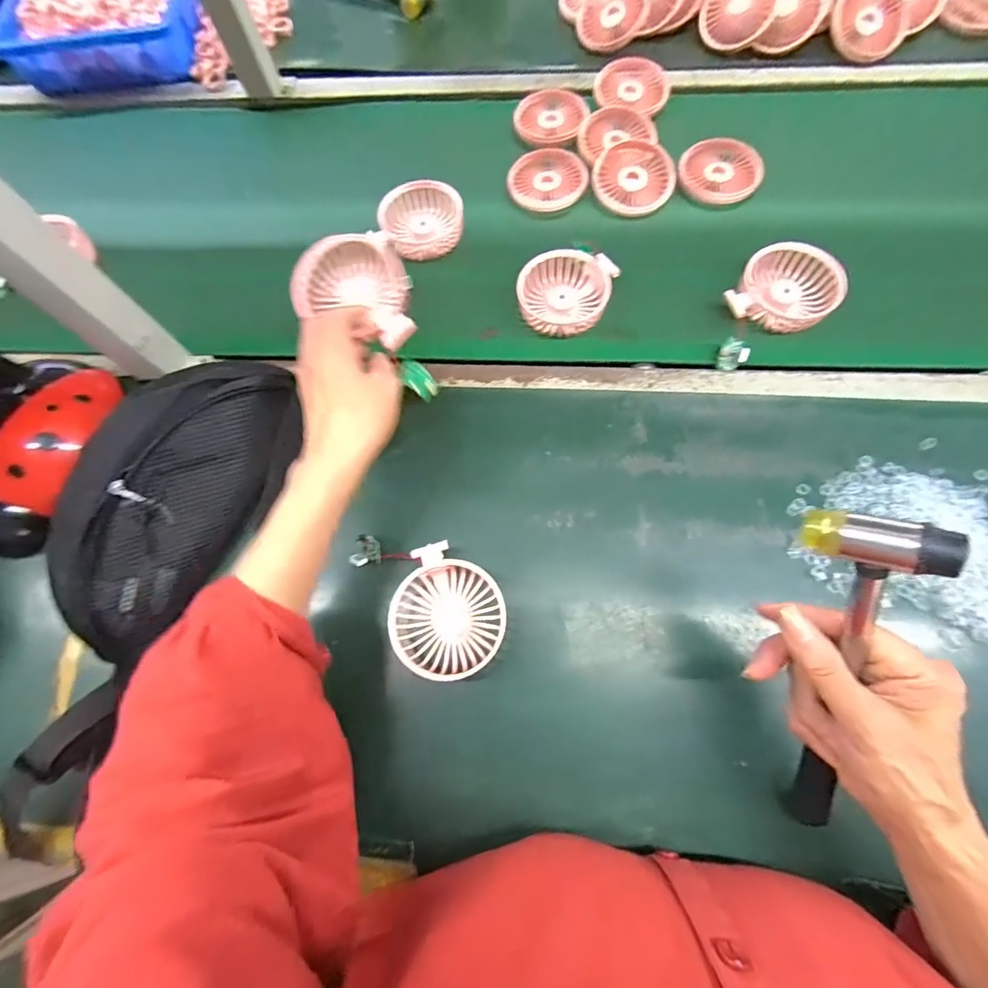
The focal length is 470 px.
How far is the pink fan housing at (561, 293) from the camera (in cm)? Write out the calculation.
Edge pixels: (517, 275), (619, 275)
Physical span ≈ 10.5 cm
Span in pixels = 619 - 517 = 102 px
Depth = focal length * physical span / span in pixels = 470 * 10.5 / 102 = 48.4 cm
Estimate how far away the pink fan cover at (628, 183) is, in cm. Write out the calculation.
Edge pixels: (590, 178), (676, 178)
Physical span ≈ 9.8 cm
Span in pixels = 676 - 590 = 86 px
Depth = focal length * physical span / span in pixels = 470 * 9.8 / 86 = 53.6 cm
